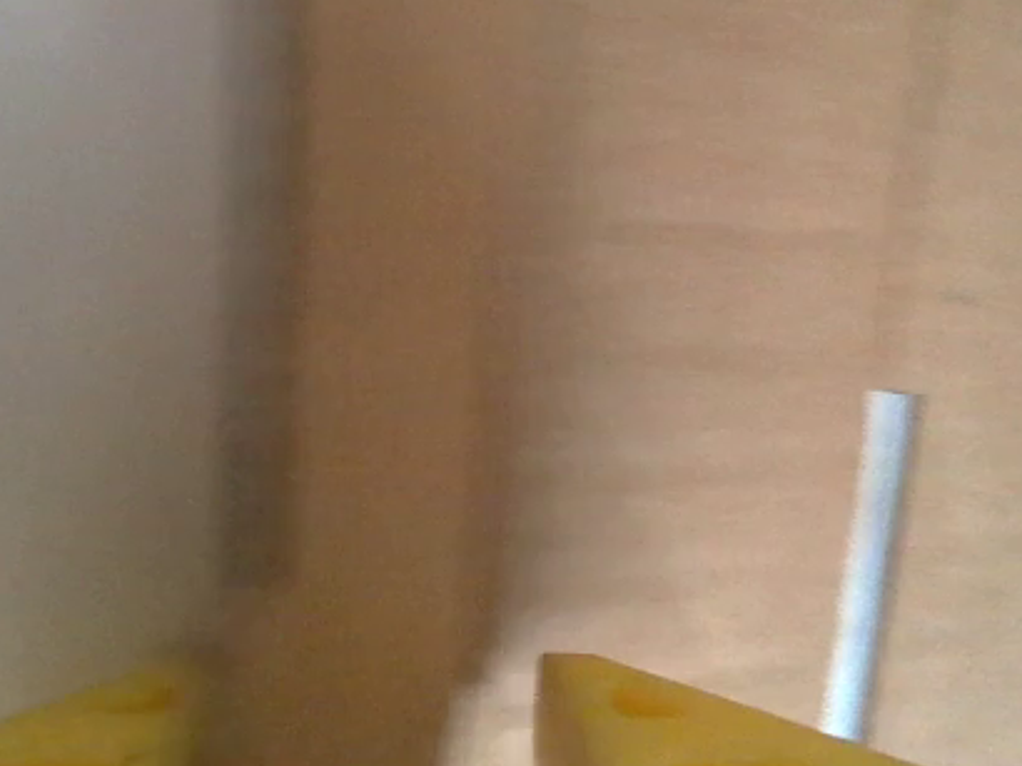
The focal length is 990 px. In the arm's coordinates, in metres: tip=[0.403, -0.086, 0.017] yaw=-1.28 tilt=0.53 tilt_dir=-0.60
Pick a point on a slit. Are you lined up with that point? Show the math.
Slit: pixel (881, 562)
Going straight down, the gripper lands at: (358, 661)
Gap right in the image ~ 0.074 m
Gap up in the image ~ 0.000 m
Image right, in the arm's axes = (cos(yaw), sin(yaw)) = (cos(-1.28), sin(-1.28)) = (0.287, -0.958)
Image up, in the arm's axes = (-sin(yaw), cos(yaw)) = (0.958, 0.287)
Move = gap right * image right + gap up * image up = 0.074 * (0.287, -0.958) + 0.000 * (0.958, 0.287) = (0.021, -0.071) m
New position = tip + move = (0.403, -0.086) + (0.021, -0.071) = (0.424, -0.157) m
Length of the move = sqrt(0.021**2 + (-0.071)**2) = 0.074 m
Lined up (within 0.02 m)? 0.074 >= 0.02, so no
